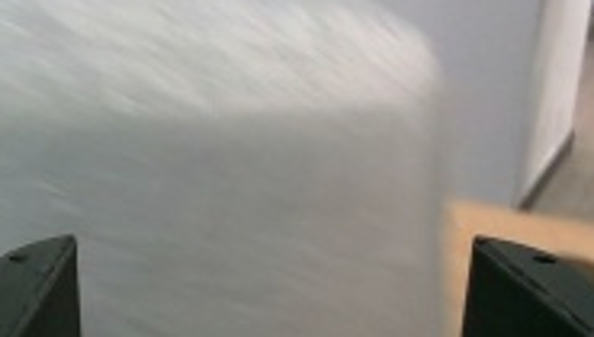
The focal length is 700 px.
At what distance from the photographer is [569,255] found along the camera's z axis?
512 millimetres

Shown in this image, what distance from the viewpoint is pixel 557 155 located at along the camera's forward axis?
2.337 meters

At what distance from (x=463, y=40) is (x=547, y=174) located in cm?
62.1

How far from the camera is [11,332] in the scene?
0.224 feet

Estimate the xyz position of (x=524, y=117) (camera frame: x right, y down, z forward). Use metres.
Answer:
(0.569, -0.123, 1.880)

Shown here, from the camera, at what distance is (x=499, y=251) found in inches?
3.91

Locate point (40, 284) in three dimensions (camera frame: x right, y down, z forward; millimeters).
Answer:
(-31, 14, 81)

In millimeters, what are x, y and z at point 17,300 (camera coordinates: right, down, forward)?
(-32, 15, 75)

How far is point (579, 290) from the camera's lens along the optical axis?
3.45 inches

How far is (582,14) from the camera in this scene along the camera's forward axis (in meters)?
2.218

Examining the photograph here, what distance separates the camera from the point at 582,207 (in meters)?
2.122

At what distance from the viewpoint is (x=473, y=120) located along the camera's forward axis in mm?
1926

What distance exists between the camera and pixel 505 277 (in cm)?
9.4
